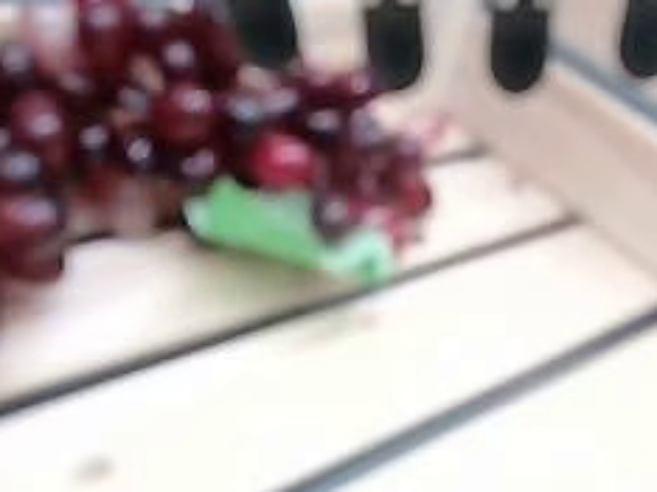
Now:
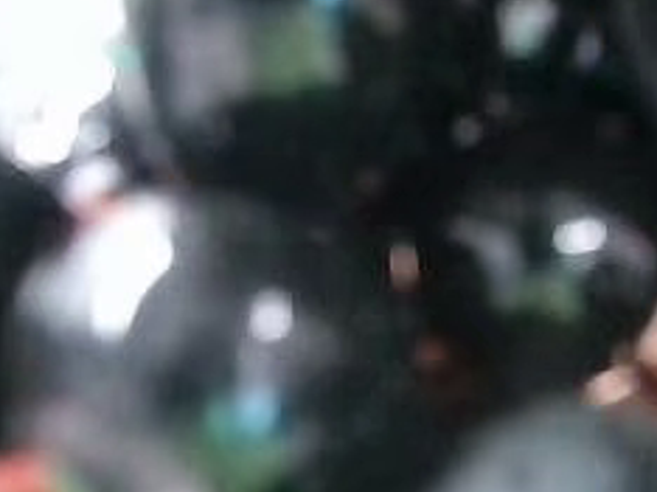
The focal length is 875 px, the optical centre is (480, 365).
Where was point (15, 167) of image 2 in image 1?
moved
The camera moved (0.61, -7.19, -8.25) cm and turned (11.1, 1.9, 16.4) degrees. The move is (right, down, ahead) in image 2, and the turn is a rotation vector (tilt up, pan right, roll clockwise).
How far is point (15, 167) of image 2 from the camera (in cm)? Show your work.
Same point in image 1: it moved, so can't triangulate
Estimated depth ≈ 7.3 cm
